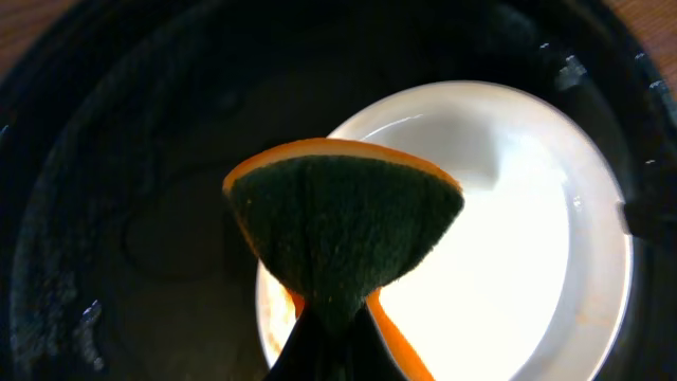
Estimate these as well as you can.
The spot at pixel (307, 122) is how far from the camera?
about 16.6 centimeters
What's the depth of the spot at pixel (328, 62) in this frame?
about 16.5 centimeters
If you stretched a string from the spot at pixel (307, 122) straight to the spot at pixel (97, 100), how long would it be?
about 9.0 centimeters
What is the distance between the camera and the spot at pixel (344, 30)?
about 16.5 centimeters
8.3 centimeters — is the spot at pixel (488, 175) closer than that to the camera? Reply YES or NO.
NO
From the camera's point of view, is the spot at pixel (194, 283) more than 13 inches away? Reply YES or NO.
NO
